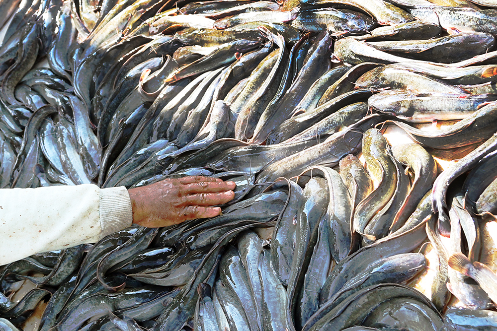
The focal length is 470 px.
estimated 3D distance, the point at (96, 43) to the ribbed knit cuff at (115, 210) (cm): 57
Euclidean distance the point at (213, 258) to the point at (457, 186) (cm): 43
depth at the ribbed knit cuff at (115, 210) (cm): 84
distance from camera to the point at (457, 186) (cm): 71
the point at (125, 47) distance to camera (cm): 117
